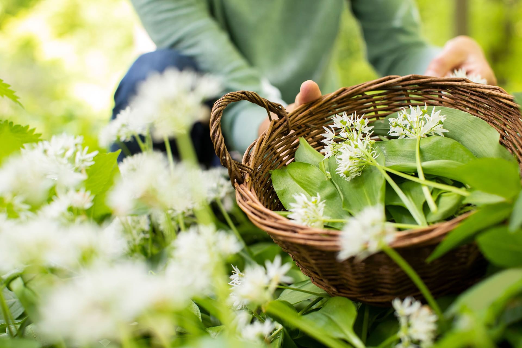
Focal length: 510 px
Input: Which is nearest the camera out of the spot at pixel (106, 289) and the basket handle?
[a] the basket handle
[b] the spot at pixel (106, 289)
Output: [b]
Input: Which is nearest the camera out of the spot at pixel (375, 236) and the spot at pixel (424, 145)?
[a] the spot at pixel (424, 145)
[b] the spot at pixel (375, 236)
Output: [b]
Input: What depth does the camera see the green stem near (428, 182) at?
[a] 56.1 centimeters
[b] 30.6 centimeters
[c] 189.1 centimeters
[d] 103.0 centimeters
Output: [a]
